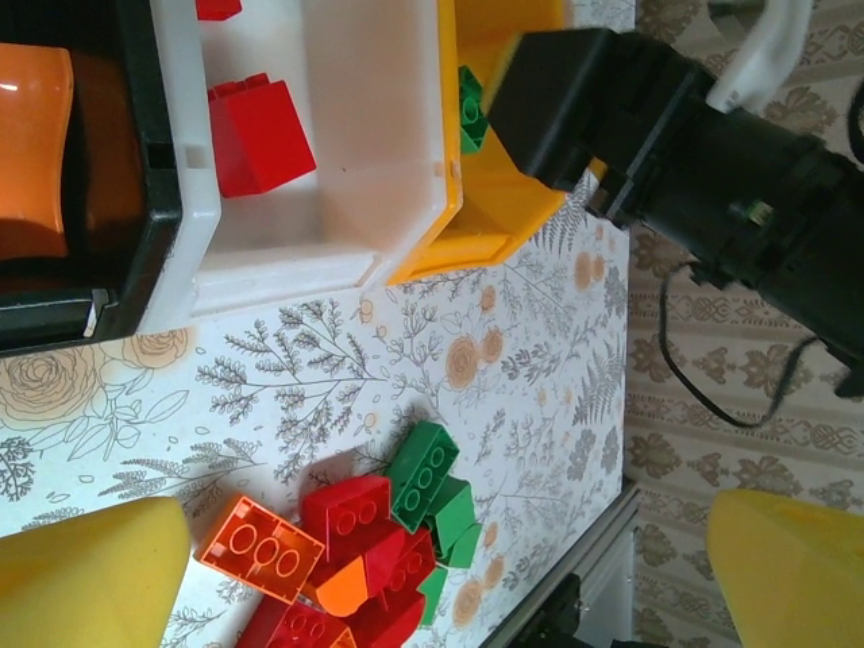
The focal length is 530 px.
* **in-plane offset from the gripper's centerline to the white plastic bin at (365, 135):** 3.7cm to the left; 4.4cm up
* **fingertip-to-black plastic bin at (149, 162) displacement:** 7.9cm to the left; 5.0cm up; 7.5cm forward
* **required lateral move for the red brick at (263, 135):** Left
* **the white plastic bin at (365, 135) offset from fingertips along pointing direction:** 19.4cm
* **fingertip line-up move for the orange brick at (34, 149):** 12.0cm to the left; 5.2cm up
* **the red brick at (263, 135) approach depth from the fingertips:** 15.6cm
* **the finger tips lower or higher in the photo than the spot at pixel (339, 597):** Higher
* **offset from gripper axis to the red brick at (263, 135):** 7.3cm to the left; 4.8cm up
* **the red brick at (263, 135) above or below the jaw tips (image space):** Above
